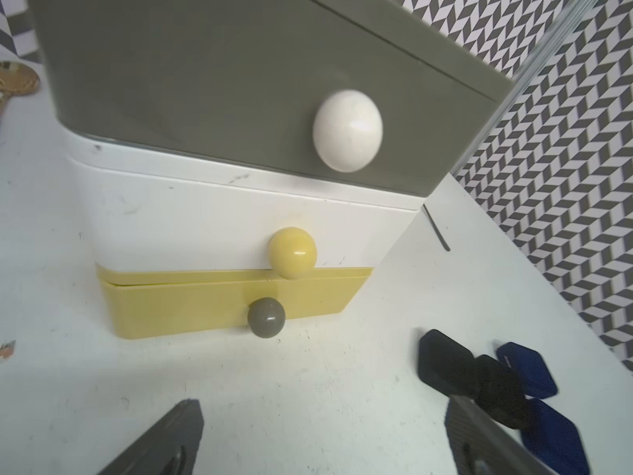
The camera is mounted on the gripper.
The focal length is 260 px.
> In a horizontally flipped copy of this photo, is the white knob to the right or left of the yellow bottom tier?
Left
> If we keep only the pixel columns to the left of the white knob's center, is the yellow bottom tier's center kept?
Yes
> Trimming the picture strip by strip from its bottom, does the white knob survive longer than the yellow bottom tier?
Yes
